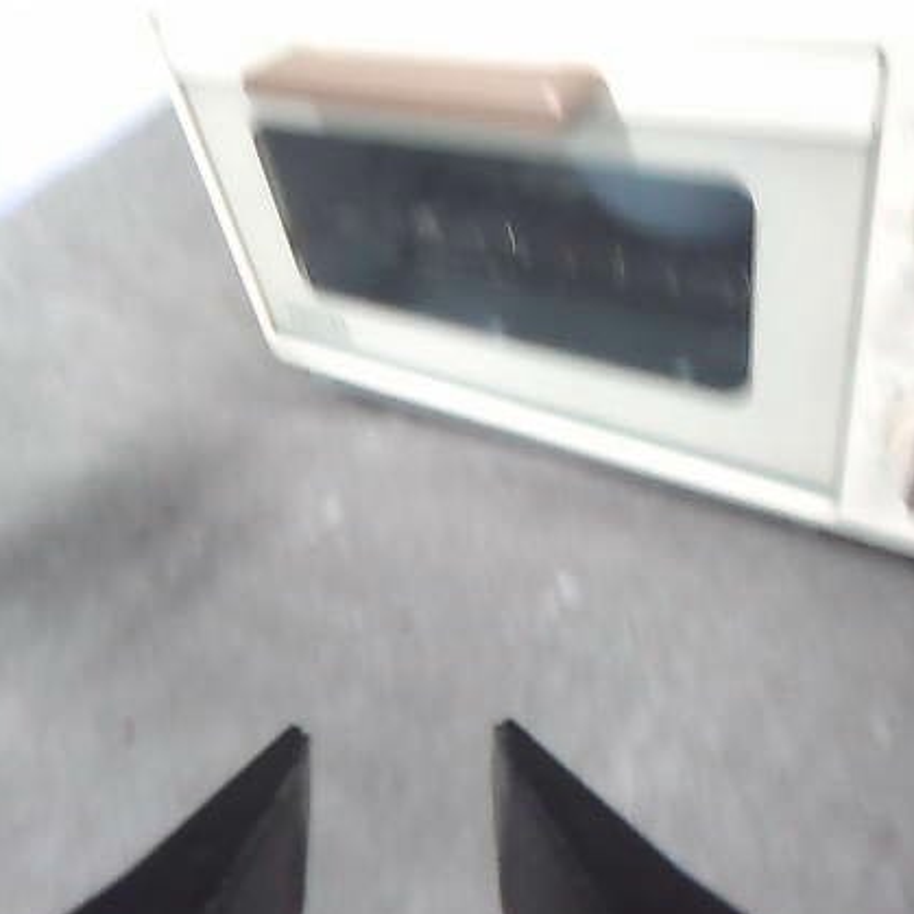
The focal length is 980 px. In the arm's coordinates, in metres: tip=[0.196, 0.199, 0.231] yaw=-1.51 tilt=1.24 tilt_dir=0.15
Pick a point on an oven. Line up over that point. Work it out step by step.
Oven: pixel (642, 284)
Where the gripper would land: below the picture
Offset right in the picture ≈ 0.067 m
Offset up in the picture ≈ 0.241 m
Picture right, in the arm's axes = (cos(yaw), sin(yaw)) = (cos(-1.51), sin(-1.51)) = (0.061, -0.998)
Picture up, in the arm's axes = (-sin(yaw), cos(yaw)) = (0.998, 0.061)
Move = offset right × picture right + offset up × picture up = 0.067 × (0.061, -0.998) + 0.241 × (0.998, 0.061) = (0.245, -0.052) m
Target = tip + move = (0.196, 0.199) + (0.245, -0.052) = (0.441, 0.147) m
Distance to move = √(0.245² + (-0.052)²) = 0.250 m
Already lined up (within 0.02 m)? 0.250 ≥ 0.02, so no
